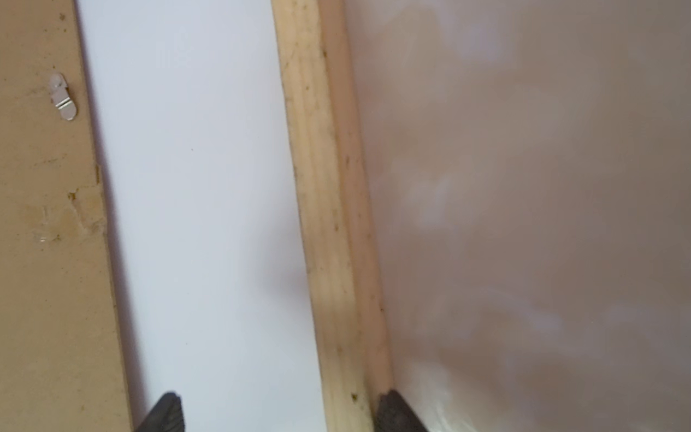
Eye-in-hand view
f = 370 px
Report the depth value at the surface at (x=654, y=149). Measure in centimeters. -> about 9.3 centimeters
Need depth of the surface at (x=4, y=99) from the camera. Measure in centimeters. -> about 15.8 centimeters
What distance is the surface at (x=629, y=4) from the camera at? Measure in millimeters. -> about 92 millimeters
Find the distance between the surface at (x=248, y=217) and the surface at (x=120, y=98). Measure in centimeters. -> about 9.0 centimeters
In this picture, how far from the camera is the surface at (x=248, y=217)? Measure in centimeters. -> about 13.3 centimeters
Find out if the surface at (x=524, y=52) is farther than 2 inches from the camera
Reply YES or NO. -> YES
